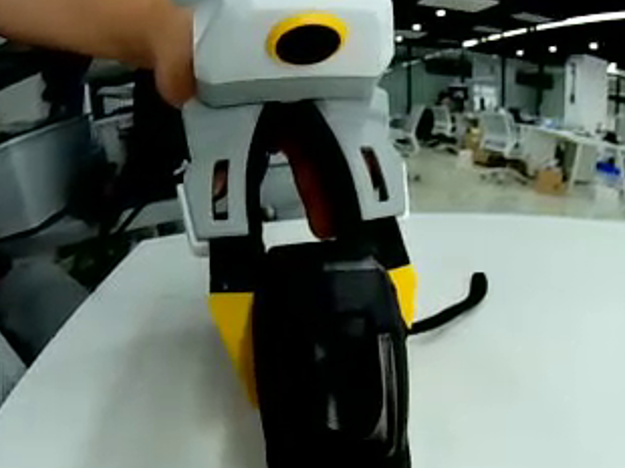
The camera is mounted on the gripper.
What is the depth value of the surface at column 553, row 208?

3427 millimetres

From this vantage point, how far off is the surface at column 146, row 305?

320 millimetres

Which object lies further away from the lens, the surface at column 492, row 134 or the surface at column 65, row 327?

the surface at column 492, row 134

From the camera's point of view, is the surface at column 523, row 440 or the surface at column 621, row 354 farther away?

the surface at column 621, row 354

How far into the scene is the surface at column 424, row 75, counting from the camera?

5299 millimetres

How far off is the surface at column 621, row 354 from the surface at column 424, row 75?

5690 millimetres

